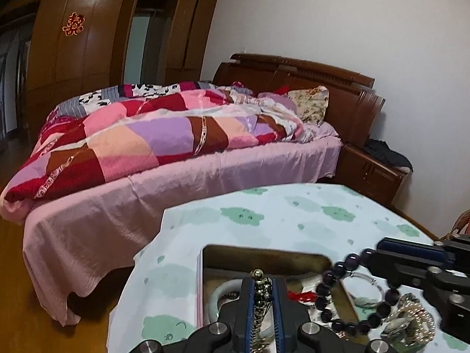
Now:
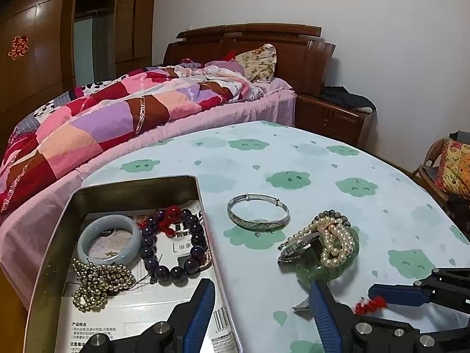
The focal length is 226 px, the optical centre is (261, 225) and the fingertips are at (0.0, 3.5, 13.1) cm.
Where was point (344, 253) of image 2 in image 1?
[432, 335]
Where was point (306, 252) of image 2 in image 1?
[403, 331]
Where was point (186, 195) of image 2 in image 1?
[314, 269]
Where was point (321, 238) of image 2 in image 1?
[415, 322]
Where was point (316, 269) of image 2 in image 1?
[411, 345]
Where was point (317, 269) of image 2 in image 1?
[413, 345]
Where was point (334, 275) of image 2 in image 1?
[419, 349]
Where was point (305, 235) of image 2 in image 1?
[402, 317]
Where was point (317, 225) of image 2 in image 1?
[407, 309]
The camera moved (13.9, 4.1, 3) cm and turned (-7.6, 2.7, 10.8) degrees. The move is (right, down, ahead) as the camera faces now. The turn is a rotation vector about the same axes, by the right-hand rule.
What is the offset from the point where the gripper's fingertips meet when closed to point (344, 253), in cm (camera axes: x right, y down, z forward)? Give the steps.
Match in image 1: (432, 335)
Lens distortion: too large to triangulate
Estimated depth ~ 17.8 cm
Right of the camera ~ 6.9 cm
Down from the camera ~ 2.3 cm
From the fingertips = (right, down, depth) - fingertips = (6.9, 2.3, 17.8) - (0.0, 3.5, 13.1) = (6.9, -1.2, 4.7) cm
Would closing now pinch that exact spot? no
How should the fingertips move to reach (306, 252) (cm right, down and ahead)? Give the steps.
Match in image 1: (403, 331)
Lens distortion: too large to triangulate
Estimated depth ~ 20.1 cm
Right of the camera = (x - centre x) * depth / focal length = (306 - 261) * 20.1 / 226 = 4.0 cm
Down from the camera = (y - centre y) * depth / focal length = (252 - 225) * 20.1 / 226 = 2.4 cm
From the fingertips = (right, down, depth) - fingertips = (4.0, 2.4, 20.1) - (0.0, 3.5, 13.1) = (4.0, -1.1, 7.0) cm
Would closing now pinch that exact spot? no
